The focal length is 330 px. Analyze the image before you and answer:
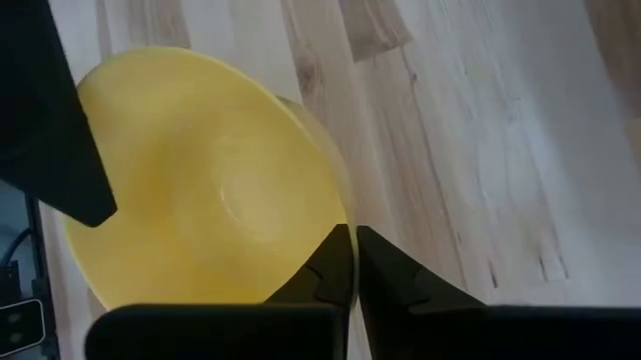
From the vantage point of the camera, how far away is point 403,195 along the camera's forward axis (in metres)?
0.213

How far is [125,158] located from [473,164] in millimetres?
184

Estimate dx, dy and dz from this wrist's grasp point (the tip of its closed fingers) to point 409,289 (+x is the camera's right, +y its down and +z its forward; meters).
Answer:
(0.006, 0.003, -0.045)

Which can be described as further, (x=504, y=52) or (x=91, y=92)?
(x=504, y=52)

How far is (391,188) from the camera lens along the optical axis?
0.216m

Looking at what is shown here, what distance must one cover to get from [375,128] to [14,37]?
0.178 meters

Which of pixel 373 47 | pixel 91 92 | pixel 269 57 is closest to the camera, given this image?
pixel 91 92

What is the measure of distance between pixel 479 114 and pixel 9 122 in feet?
0.701

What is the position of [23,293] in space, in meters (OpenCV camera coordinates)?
(-0.300, 0.111, 0.320)

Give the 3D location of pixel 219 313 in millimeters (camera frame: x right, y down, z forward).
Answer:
(-11, 14, 35)

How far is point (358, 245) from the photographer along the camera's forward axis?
0.091 m

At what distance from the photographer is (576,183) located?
179 millimetres

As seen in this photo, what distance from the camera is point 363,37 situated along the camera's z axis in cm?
22.4

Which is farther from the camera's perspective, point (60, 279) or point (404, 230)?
point (60, 279)

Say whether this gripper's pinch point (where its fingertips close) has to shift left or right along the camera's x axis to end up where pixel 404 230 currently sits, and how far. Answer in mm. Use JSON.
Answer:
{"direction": "right", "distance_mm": 42}

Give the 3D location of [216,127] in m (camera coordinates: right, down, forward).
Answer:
(-0.045, -0.023, 0.136)

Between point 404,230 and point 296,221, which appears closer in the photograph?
point 296,221

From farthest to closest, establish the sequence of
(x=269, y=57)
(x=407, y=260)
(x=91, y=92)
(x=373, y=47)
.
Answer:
(x=269, y=57) > (x=373, y=47) > (x=91, y=92) > (x=407, y=260)

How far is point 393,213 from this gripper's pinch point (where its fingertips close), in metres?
0.111

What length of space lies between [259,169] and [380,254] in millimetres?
75

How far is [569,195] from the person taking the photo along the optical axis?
0.180 m

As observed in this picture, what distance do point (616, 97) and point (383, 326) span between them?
0.629ft

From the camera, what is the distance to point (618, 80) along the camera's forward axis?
17.3 cm

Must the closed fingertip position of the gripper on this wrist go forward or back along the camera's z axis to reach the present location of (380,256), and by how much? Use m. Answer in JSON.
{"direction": "back", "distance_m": 0.029}

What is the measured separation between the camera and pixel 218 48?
26.7 centimetres

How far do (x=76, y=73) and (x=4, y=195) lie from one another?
0.162m

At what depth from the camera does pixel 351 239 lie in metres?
0.093
